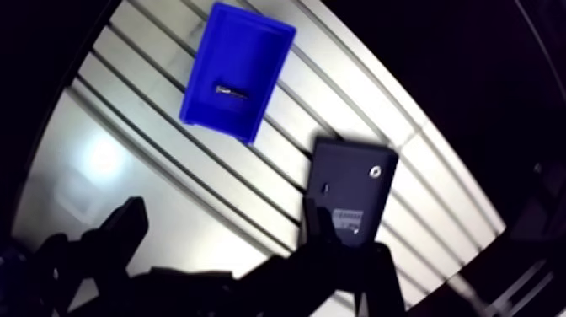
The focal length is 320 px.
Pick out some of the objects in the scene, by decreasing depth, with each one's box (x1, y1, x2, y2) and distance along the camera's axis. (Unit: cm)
metal screw: [369, 165, 382, 179], 49.3 cm
metal screw: [215, 85, 247, 99], 43.2 cm
blue plastic bin: [179, 3, 296, 143], 42.5 cm

